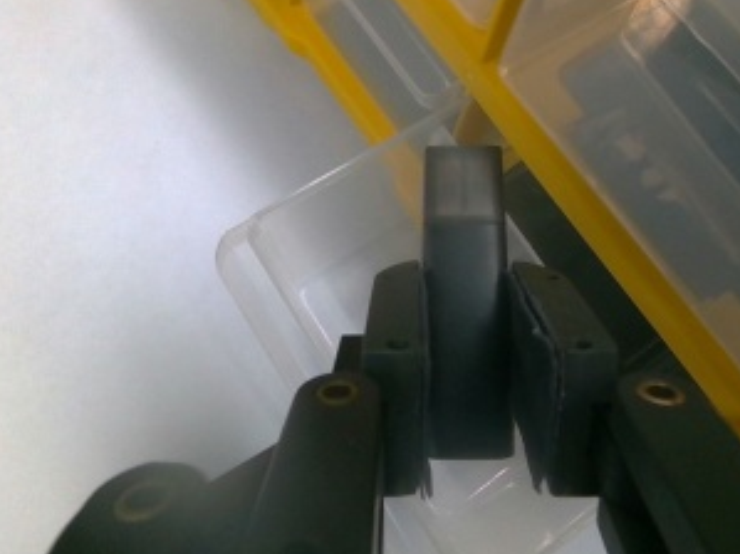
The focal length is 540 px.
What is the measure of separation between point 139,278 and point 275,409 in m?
0.09

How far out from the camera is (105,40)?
0.28m

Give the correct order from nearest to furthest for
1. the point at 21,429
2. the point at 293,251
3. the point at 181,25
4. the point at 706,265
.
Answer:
the point at 706,265, the point at 293,251, the point at 21,429, the point at 181,25

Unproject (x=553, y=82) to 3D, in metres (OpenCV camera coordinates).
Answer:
(0.048, -0.051, 0.136)

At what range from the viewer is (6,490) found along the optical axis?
0.23 meters

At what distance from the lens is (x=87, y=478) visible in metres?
0.23

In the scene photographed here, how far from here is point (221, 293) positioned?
0.25 metres

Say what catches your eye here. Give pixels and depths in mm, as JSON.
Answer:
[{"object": "dark block", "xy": [464, 302], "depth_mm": 92}]

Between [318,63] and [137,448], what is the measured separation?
7.53 inches

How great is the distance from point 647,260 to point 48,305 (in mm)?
243

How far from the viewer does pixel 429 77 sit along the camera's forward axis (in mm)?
170

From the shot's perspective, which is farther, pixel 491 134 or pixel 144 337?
pixel 144 337

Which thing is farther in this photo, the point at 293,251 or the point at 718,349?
the point at 293,251

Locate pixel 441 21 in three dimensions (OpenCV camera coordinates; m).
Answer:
(0.021, -0.074, 0.152)

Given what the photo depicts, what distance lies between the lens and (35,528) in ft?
0.74

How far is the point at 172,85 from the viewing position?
0.912ft

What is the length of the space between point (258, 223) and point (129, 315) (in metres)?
0.13

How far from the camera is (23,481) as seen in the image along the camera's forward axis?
231 millimetres
